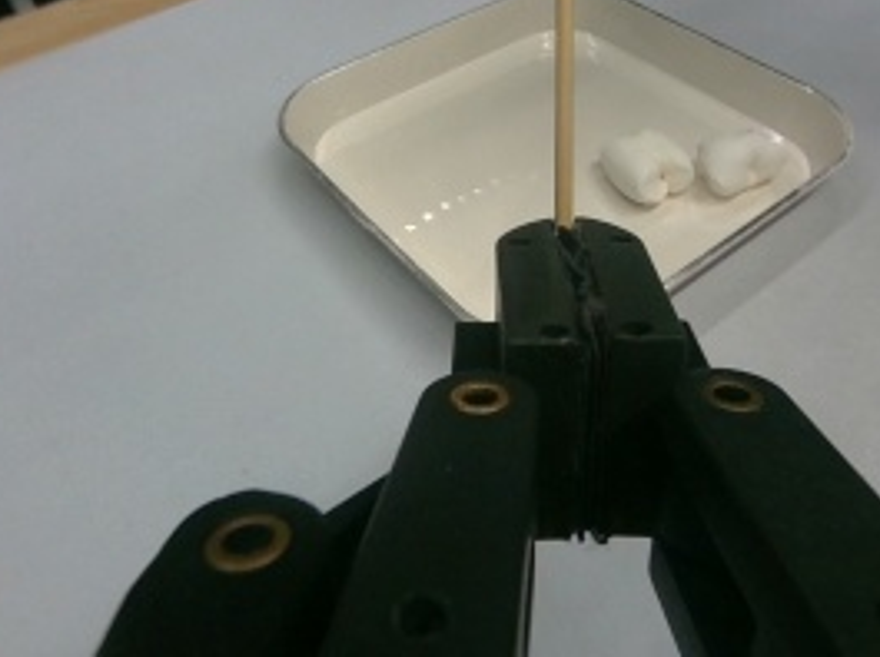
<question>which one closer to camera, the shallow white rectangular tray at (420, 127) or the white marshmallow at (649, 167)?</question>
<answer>the white marshmallow</answer>
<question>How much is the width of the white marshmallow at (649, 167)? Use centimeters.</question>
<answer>approximately 2.4 cm</answer>
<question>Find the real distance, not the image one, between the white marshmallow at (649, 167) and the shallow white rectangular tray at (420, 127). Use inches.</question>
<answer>approximately 3.5 in</answer>
